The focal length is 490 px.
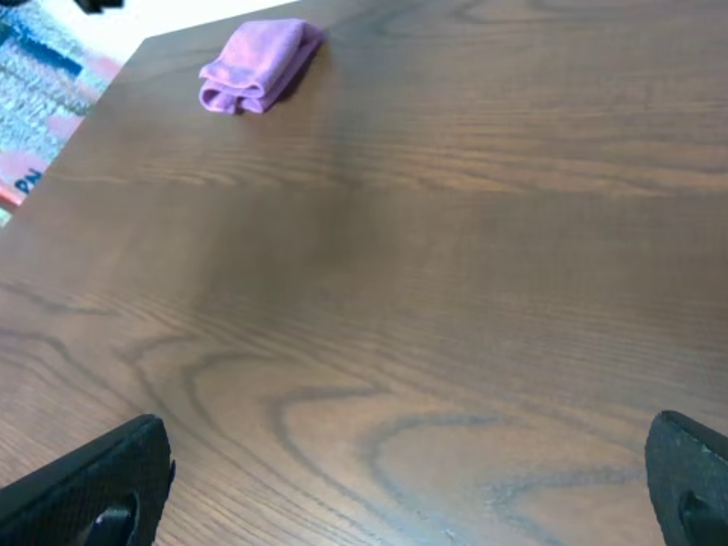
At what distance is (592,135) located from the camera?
0.379 metres

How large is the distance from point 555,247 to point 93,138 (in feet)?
2.671

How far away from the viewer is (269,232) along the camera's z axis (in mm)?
513

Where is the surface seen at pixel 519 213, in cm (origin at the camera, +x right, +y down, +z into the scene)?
(12.2, -4.7, 37.7)

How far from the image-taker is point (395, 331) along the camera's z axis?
1.251ft

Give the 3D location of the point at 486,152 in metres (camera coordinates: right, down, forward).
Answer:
(0.108, -0.106, 0.425)

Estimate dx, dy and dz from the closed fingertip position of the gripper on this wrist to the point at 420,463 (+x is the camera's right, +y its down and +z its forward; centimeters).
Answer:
(3.1, 9.1, 22.8)

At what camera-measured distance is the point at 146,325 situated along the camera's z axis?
53.6cm

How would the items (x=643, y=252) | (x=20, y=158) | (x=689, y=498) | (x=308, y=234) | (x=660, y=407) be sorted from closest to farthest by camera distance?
1. (x=689, y=498)
2. (x=660, y=407)
3. (x=643, y=252)
4. (x=308, y=234)
5. (x=20, y=158)

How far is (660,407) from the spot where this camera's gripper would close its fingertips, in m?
0.242

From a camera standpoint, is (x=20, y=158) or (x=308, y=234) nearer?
(x=308, y=234)

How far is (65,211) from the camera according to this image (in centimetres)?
77.1

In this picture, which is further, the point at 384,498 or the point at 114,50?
the point at 114,50

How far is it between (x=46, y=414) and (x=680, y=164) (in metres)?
0.642

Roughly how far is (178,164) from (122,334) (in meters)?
0.245

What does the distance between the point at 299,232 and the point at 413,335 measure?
17.8 centimetres

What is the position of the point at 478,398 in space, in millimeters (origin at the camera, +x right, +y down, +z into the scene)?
(77, 83, 324)

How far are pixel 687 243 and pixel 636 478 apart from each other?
152 millimetres

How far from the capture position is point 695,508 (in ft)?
0.241

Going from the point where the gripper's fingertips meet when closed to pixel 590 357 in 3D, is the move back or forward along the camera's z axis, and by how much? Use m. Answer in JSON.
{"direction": "forward", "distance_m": 0.206}

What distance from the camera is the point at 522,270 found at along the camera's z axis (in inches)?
13.89

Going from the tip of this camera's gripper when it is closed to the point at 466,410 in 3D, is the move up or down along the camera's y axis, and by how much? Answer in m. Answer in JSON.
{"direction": "down", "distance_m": 0.057}

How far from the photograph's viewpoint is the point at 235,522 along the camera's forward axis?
14.56 inches

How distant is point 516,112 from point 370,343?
241 mm

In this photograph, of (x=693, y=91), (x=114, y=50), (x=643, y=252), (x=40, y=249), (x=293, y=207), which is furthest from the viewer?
(x=114, y=50)

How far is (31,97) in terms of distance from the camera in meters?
1.072

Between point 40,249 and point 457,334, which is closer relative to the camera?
point 457,334
